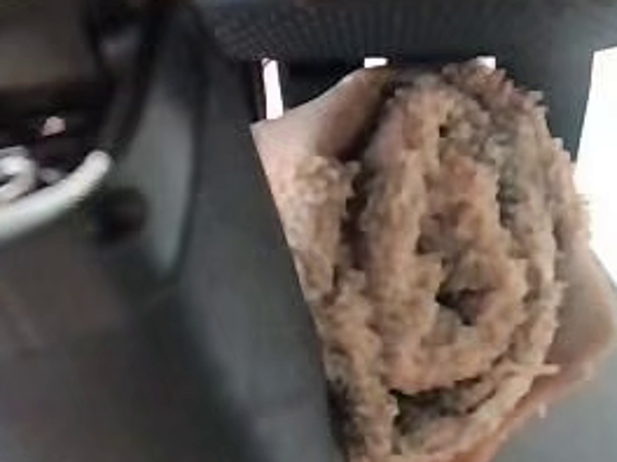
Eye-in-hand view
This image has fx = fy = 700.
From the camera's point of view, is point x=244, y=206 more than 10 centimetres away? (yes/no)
no

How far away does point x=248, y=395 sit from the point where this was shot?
6.8 centimetres

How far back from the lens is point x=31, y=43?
6.0 centimetres

